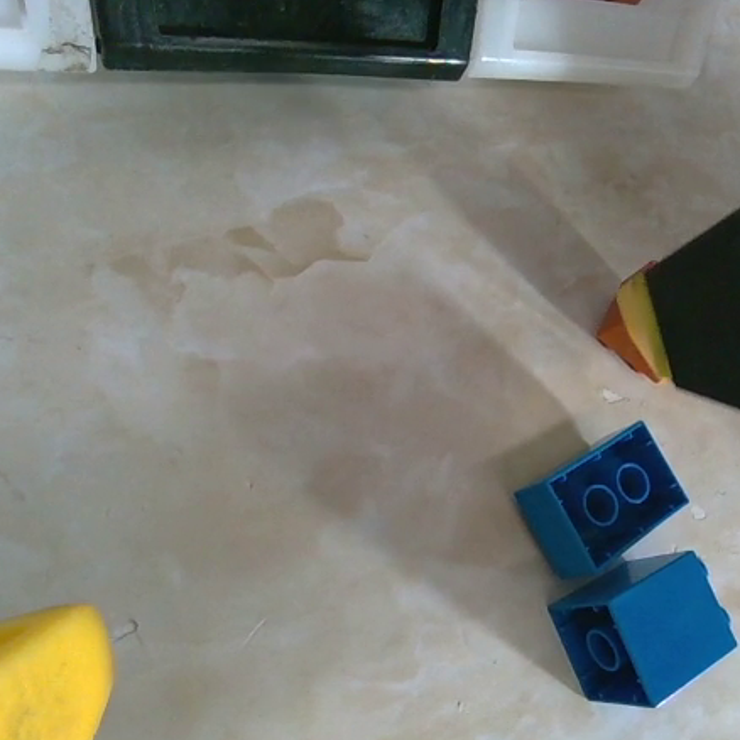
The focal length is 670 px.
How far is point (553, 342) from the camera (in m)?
0.250
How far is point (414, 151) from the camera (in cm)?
25.3
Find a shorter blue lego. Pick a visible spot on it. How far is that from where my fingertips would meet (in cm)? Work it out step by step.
Where the fingertips would meet: at (440, 645), depth ~ 9.4 cm
Shorter blue lego: at (646, 625), depth ~ 18.9 cm
Ahead = object depth - fingertip depth = 18.9 - 9.4 = 9.5 cm
Right of the fingertips ~ 5.9 cm
Down from the fingertips ~ 2.9 cm
Total distance = sqrt(ahead**2 + right**2 + down**2) = sqrt(9.5**2 + 5.9**2 + 2.9**2) = 11.6 cm
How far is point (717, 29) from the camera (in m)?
0.371
